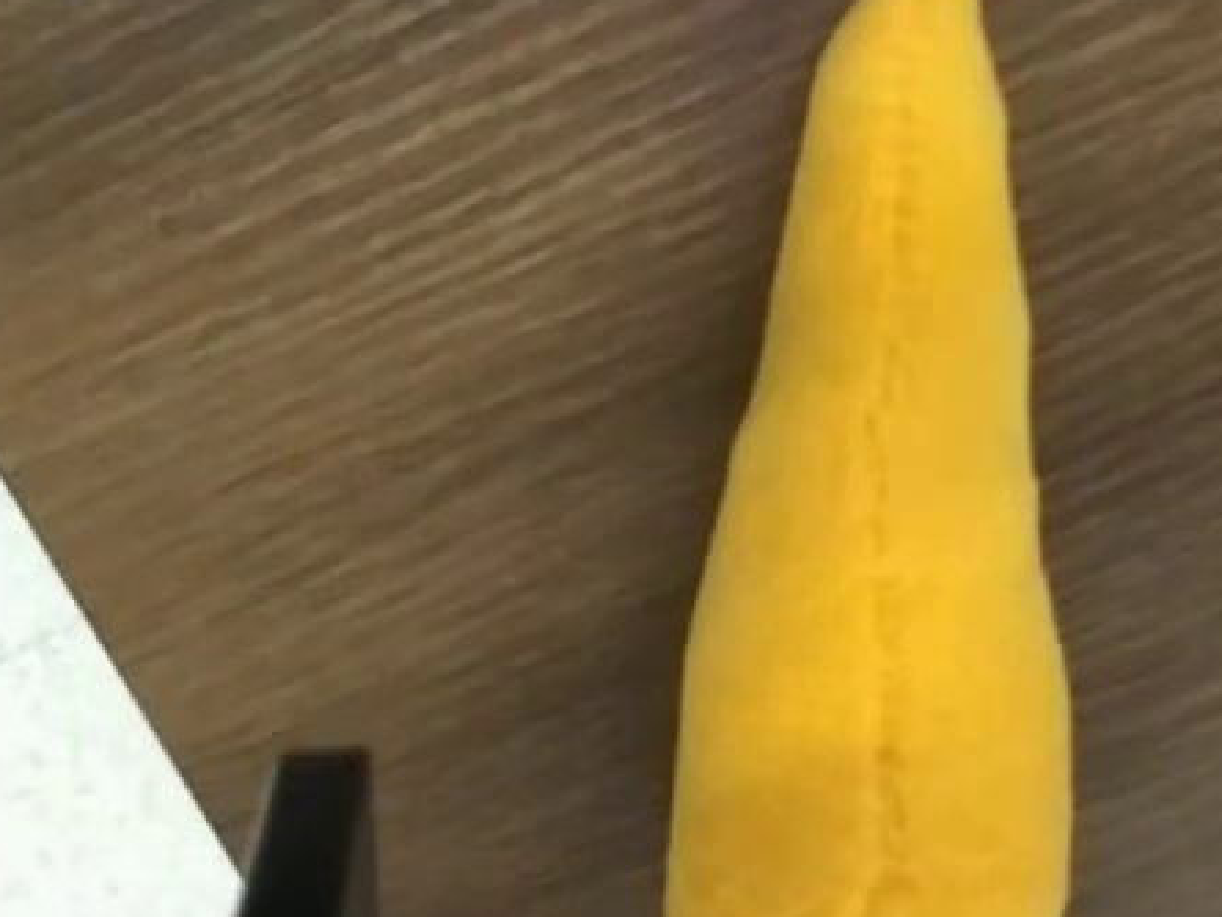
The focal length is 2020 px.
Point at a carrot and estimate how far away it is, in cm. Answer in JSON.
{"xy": [884, 634], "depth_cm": 18.2}
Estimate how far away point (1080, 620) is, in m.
0.231
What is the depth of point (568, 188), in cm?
21.6
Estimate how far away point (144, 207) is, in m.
0.219
